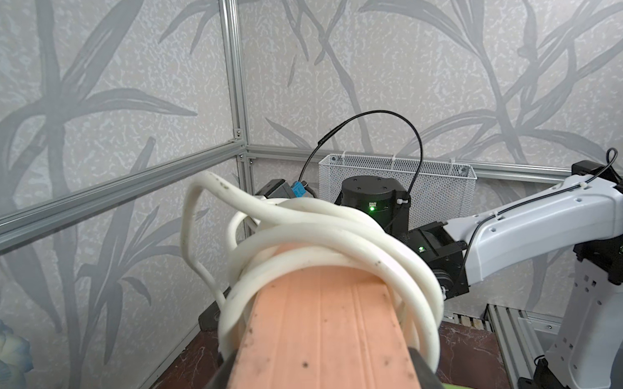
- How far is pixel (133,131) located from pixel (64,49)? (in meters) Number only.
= 0.146
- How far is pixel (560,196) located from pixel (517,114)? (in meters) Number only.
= 0.378
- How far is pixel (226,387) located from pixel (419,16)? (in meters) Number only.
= 0.726
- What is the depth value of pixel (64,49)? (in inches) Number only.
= 17.1
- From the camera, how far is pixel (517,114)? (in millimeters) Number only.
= 599
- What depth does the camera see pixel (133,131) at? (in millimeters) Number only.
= 547
